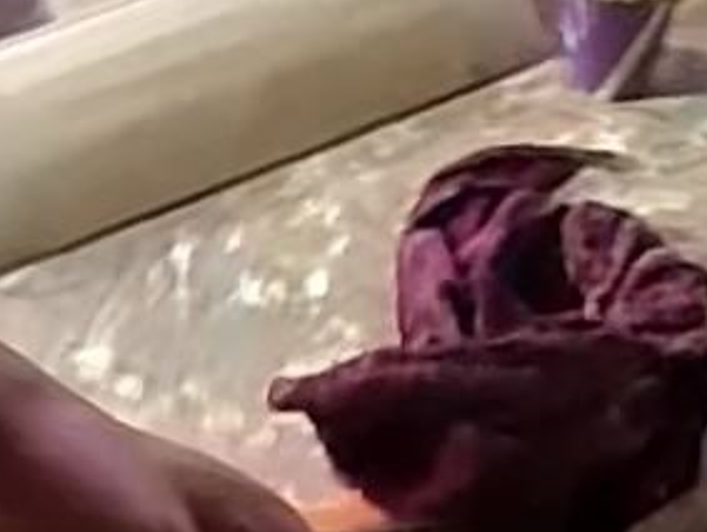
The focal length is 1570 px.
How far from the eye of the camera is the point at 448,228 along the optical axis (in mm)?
870

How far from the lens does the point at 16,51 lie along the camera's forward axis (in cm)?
90.8

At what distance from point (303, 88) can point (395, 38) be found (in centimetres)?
6.0

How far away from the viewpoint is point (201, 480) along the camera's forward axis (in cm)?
52.0

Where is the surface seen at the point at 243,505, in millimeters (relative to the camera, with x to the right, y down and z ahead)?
(-35, 77, 521)

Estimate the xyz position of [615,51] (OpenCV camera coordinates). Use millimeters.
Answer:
(159, -130, 943)

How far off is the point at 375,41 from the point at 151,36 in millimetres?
134

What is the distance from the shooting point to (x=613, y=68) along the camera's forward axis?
95.0 centimetres

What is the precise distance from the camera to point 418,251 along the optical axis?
0.862 meters

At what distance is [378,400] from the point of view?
79.4 centimetres

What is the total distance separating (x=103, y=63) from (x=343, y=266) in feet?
0.591

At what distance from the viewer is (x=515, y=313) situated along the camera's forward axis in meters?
0.844

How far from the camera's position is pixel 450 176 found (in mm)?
923

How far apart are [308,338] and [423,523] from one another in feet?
0.427

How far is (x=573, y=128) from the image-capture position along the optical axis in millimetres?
950

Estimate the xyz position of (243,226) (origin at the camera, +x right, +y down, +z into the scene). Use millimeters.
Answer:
(-64, -24, 926)

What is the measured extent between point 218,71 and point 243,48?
0.067 feet
